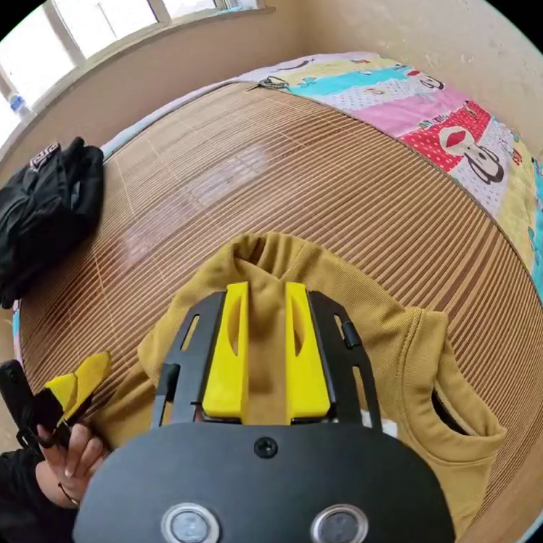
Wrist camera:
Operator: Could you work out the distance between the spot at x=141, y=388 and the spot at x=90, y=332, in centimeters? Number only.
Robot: 12.3
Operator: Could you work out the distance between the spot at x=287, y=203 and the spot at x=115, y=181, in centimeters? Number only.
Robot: 37.2
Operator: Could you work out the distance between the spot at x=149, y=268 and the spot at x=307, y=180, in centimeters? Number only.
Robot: 22.7
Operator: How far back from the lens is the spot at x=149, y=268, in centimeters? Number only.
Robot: 22.0
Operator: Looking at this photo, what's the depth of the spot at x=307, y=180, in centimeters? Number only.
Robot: 24.9
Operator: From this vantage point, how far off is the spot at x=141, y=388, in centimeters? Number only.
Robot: 15.3
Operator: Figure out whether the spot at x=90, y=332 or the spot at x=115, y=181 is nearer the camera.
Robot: spot at x=90, y=332
